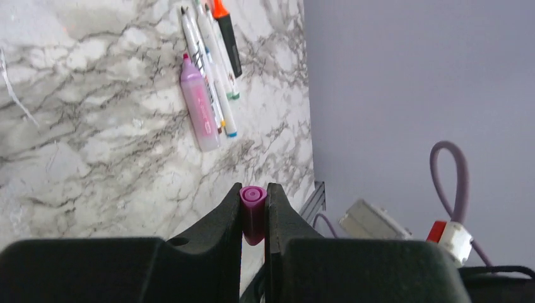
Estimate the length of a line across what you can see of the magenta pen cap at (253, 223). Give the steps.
Real span ≈ 2.9 cm
Endpoints: (253, 185), (253, 245)
Span in the image = 245 - 185 = 60 px
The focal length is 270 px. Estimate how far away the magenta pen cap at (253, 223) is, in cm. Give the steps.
Depth = focal length · real span / span in the image = 270 · 2.9 / 60 = 13.1 cm
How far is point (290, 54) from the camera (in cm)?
54.6
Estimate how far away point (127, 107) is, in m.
0.221
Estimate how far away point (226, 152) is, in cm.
35.2
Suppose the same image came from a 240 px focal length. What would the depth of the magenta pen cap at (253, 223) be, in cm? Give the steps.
Depth = focal length · real span / span in the image = 240 · 2.9 / 60 = 11.6 cm
